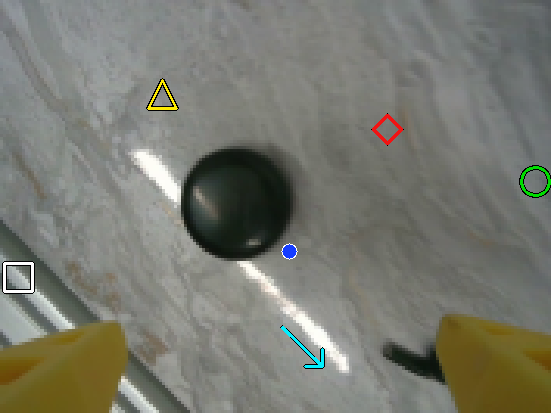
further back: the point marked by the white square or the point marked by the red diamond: The point marked by the white square.
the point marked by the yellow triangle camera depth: 156 mm.
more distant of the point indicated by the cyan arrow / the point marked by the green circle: The point indicated by the cyan arrow.
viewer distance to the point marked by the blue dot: 159 mm.
